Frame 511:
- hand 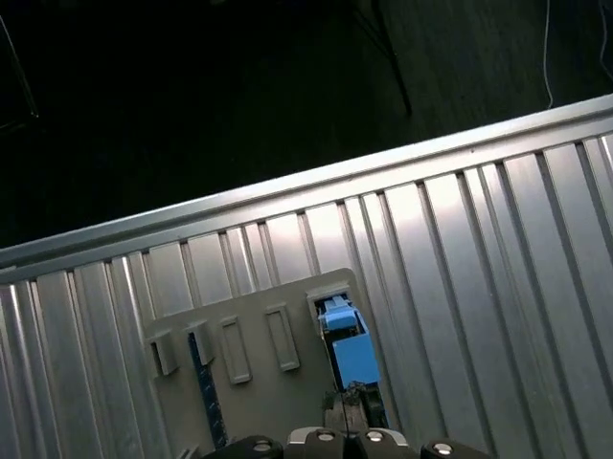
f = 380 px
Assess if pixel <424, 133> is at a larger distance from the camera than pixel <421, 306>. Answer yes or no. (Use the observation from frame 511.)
yes

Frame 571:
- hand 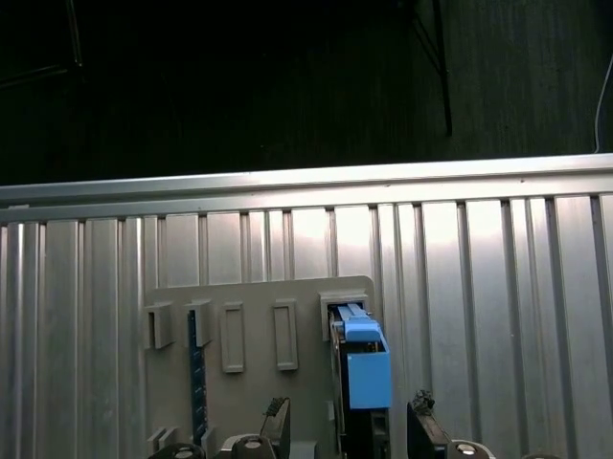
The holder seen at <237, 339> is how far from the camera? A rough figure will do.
around 33 centimetres

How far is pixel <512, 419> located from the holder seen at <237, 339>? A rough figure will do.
around 26 centimetres

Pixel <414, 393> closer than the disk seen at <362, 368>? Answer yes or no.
no

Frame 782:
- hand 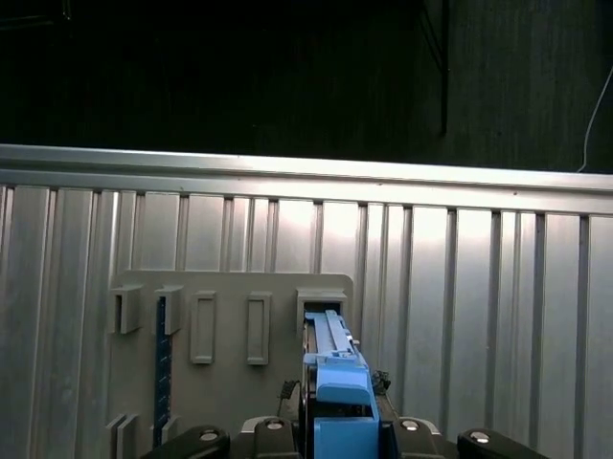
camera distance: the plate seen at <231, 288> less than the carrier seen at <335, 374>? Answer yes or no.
no

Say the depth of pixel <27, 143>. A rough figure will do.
around 113 centimetres

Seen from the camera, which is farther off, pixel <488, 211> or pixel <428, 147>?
pixel <428, 147>

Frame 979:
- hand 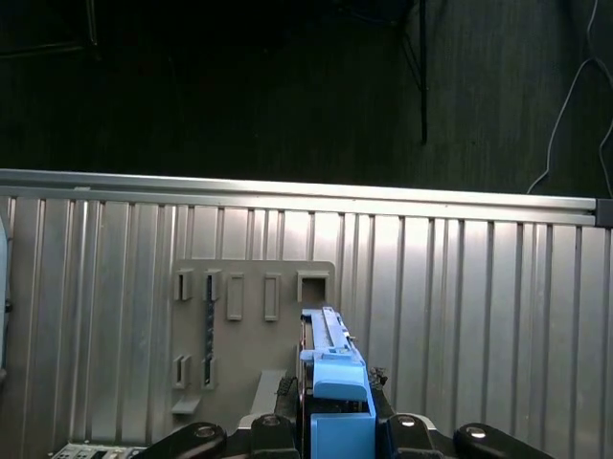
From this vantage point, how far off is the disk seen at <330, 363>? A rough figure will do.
around 14 centimetres

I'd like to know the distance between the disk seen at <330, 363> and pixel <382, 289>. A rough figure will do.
around 37 centimetres

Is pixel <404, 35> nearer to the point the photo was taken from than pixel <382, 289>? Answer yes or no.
no

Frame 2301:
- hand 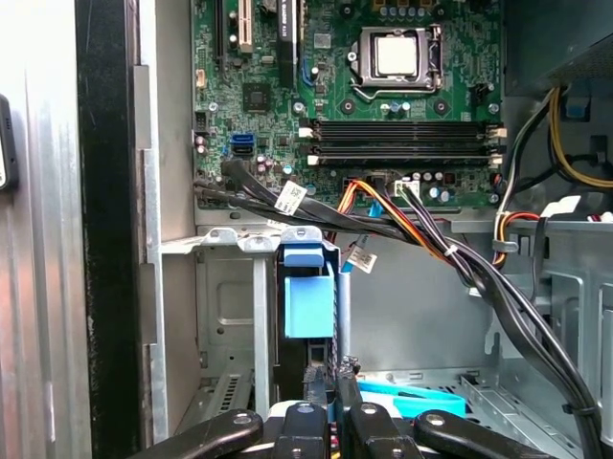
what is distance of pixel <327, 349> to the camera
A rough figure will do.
around 17 centimetres

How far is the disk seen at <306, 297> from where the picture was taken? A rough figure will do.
around 16 centimetres

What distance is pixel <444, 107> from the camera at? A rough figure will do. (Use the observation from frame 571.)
around 111 centimetres

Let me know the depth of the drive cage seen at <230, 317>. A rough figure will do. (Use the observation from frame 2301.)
around 31 centimetres

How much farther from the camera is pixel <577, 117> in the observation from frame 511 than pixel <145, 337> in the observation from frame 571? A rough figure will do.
5 centimetres

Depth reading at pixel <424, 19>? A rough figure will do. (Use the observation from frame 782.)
around 110 centimetres

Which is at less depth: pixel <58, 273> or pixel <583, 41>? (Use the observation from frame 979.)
pixel <58, 273>

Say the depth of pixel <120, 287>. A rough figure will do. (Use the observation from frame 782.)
around 32 centimetres

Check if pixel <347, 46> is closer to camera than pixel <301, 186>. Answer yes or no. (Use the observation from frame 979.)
no

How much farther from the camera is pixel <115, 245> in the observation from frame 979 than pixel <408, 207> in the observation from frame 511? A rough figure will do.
13 centimetres

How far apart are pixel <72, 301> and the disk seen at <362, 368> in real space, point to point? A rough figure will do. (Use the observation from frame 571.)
around 29 centimetres

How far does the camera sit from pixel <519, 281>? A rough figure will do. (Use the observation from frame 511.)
around 36 centimetres

